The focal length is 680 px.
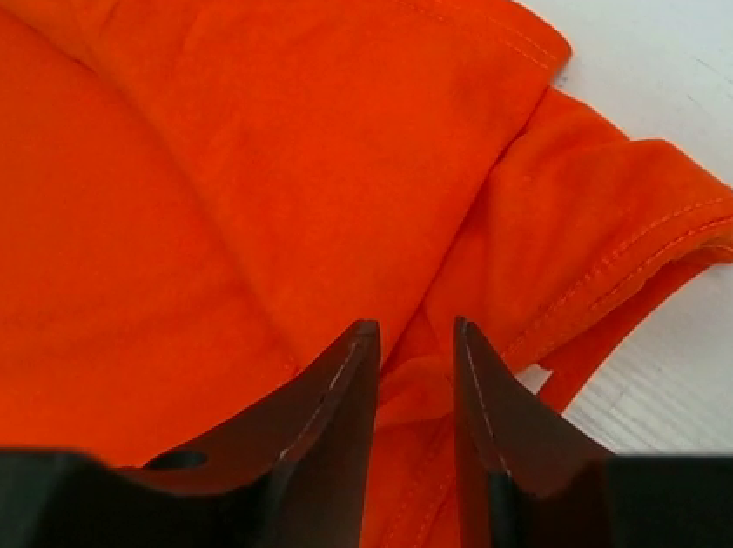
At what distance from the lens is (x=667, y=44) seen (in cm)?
22.8

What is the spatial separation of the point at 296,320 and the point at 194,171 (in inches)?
2.58

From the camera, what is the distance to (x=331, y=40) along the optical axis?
245 mm

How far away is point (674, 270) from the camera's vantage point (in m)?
0.198

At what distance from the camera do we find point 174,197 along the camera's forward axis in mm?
250

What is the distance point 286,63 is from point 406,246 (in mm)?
82

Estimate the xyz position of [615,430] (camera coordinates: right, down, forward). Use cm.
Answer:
(7.7, 4.9, 20.6)

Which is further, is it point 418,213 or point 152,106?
point 152,106

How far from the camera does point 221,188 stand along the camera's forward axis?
0.784ft

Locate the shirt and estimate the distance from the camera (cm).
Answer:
(234,148), 24.1 cm

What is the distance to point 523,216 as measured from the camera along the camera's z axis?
0.666 feet

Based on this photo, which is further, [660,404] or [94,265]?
[94,265]

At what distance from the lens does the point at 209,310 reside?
23.9 centimetres

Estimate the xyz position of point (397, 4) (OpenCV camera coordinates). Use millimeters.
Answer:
(11, -97, 243)

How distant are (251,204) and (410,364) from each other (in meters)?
0.079

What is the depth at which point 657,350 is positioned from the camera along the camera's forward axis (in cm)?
20.8

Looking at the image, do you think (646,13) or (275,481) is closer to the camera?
(275,481)

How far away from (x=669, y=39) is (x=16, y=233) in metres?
0.245
